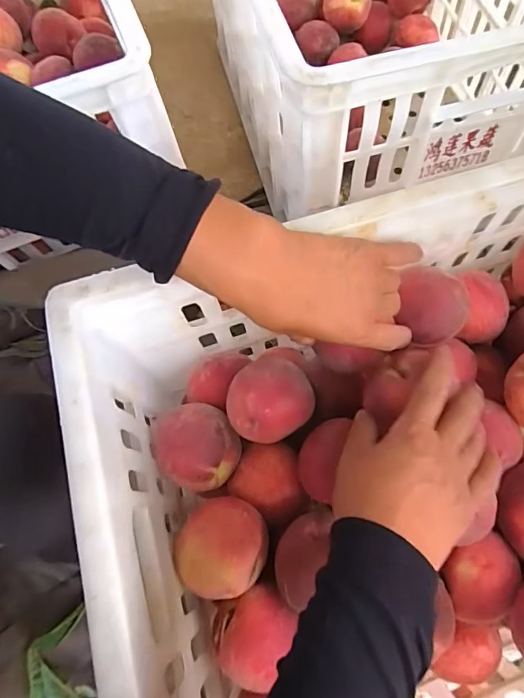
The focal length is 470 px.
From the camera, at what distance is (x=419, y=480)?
27.4 cm

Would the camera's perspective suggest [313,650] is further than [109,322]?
No

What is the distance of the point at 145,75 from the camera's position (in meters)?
0.375

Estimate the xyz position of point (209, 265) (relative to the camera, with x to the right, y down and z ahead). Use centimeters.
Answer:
(-2.7, -4.7, 25.4)

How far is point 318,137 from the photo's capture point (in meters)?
0.357

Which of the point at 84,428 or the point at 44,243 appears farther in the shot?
the point at 44,243

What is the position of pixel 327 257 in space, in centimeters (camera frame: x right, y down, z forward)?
(4.1, -5.8, 28.2)

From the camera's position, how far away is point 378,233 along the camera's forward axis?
31.9cm

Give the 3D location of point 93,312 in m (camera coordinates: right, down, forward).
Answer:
(-0.107, -0.026, 0.312)

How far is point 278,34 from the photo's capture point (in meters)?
0.317

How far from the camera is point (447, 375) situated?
0.323 metres

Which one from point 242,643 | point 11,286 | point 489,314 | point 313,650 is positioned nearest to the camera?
point 313,650

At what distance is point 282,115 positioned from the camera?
43.4 cm

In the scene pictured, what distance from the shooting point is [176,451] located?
36.4cm

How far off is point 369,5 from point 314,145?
0.452m

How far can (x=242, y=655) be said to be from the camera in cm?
33.8

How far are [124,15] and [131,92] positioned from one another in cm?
5.8

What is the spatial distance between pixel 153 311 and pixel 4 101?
0.151m

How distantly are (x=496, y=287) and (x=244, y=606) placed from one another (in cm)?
32.9

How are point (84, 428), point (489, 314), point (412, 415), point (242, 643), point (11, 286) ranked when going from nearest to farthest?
1. point (84, 428)
2. point (412, 415)
3. point (242, 643)
4. point (489, 314)
5. point (11, 286)

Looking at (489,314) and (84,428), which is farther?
(489,314)

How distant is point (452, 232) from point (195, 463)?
0.265 m

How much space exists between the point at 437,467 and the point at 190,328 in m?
0.210
